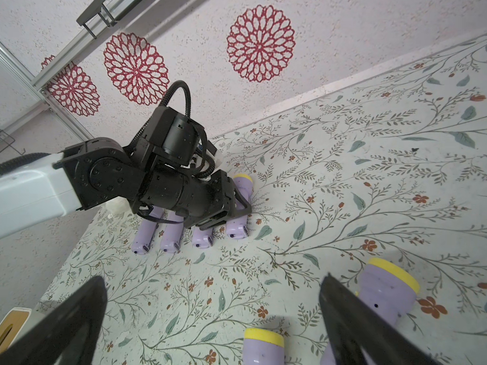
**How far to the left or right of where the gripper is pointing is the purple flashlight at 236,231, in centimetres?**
4 centimetres to the right.

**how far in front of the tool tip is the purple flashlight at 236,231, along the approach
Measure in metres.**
0.24 metres.

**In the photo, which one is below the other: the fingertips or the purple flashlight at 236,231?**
The fingertips.

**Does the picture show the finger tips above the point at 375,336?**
Yes.

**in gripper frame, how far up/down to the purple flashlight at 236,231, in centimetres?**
18 centimetres down.

